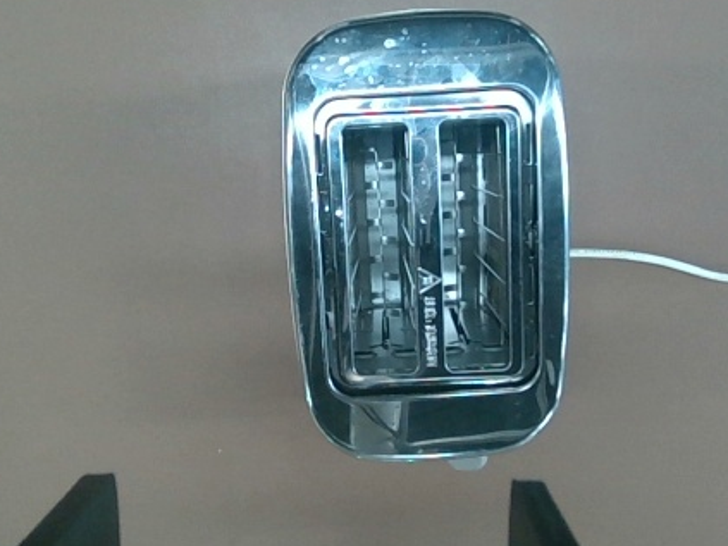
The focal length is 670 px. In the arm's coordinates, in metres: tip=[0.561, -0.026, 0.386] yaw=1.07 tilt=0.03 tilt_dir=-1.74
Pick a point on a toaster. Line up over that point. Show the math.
Toaster: pixel (427, 235)
Spot straight below the gripper: (353, 311)
Offset right in the image ≈ 0.042 m
Offset up in the image ≈ 0.042 m
Image right, in the arm's axes = (cos(yaw), sin(yaw)) = (cos(1.07), sin(1.07)) = (0.480, 0.877)
Image up, in the arm's axes = (-sin(yaw), cos(yaw)) = (-0.877, 0.480)
Move = offset right × image right + offset up × image up = 0.042 × (0.480, 0.877) + 0.042 × (-0.877, 0.480) = (-0.017, 0.057) m
Target = tip + move = (0.561, -0.026) + (-0.017, 0.057) = (0.544, 0.031) m
Length of the move = √((-0.017)² + 0.057²) = 0.059 m
Lined up to begin with (within 0.02 m)? 0.059 ≥ 0.02, so no
